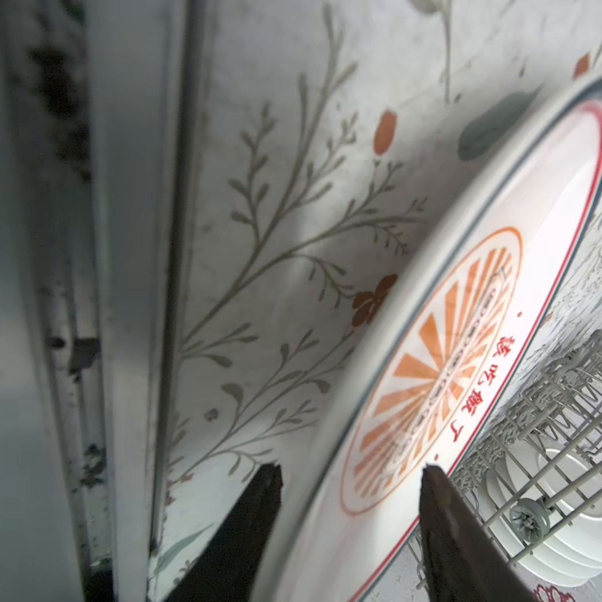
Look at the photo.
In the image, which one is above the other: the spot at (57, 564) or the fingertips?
the fingertips
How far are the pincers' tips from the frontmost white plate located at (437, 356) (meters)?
0.047 metres
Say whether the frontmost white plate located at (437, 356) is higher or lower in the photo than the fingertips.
higher
